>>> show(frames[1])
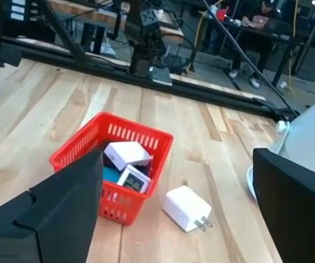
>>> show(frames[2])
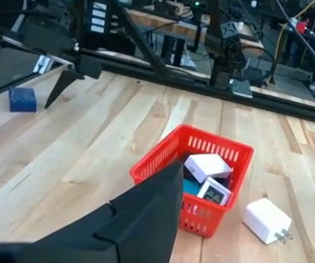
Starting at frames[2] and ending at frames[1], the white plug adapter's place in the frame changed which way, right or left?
Left
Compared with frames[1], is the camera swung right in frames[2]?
No
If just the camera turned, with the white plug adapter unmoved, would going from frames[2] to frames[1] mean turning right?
Yes
